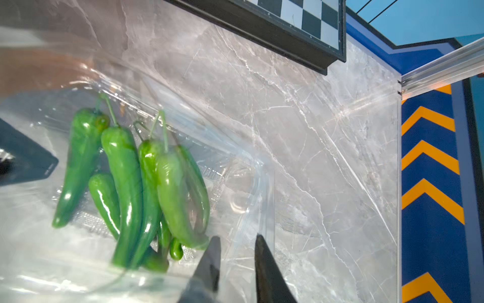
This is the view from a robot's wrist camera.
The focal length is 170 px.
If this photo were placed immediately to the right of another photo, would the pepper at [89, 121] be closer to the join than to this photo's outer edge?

yes

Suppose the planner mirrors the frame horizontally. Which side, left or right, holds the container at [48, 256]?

right

